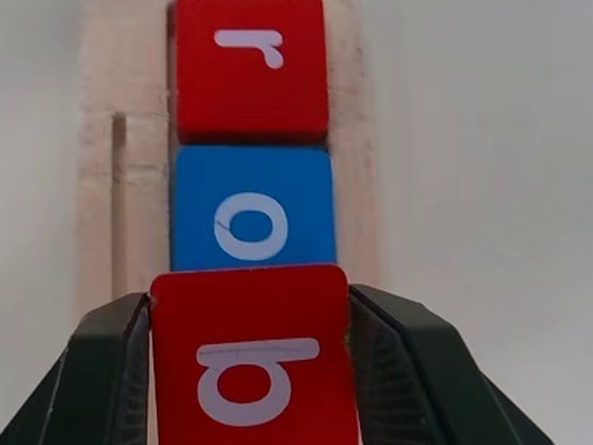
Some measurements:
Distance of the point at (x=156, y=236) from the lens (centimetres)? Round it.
12 centimetres
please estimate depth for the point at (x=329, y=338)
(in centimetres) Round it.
10 centimetres
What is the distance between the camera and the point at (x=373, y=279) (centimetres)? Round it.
13 centimetres
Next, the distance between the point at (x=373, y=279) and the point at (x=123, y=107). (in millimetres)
64 millimetres
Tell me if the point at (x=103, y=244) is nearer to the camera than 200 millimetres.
Yes
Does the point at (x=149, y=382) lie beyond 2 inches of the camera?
Yes
